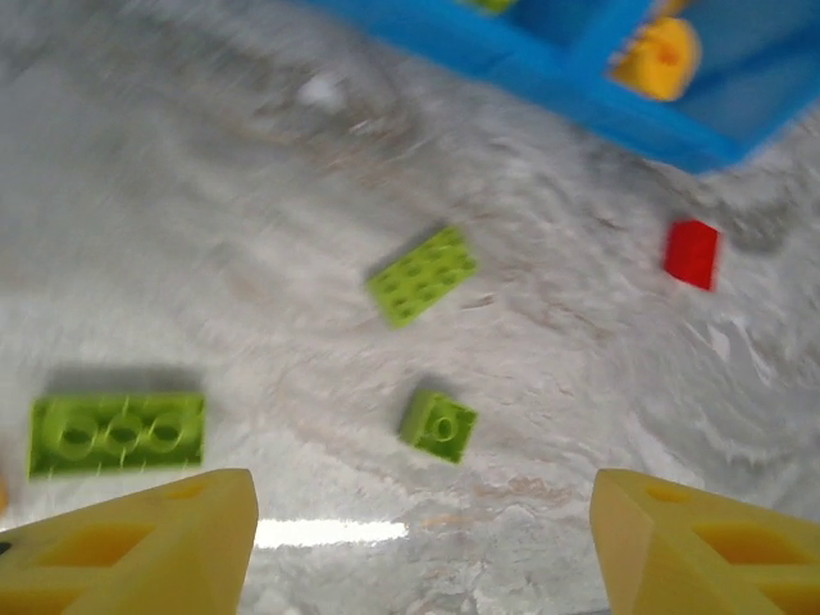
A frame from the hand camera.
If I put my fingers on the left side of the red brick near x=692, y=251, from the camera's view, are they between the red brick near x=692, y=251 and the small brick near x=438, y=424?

Yes

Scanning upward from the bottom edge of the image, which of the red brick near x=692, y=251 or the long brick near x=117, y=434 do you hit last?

The red brick

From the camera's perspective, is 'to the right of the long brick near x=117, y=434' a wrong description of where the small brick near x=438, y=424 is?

No

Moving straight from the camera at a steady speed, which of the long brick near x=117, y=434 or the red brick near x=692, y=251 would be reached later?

The red brick

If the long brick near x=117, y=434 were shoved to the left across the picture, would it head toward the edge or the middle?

The edge

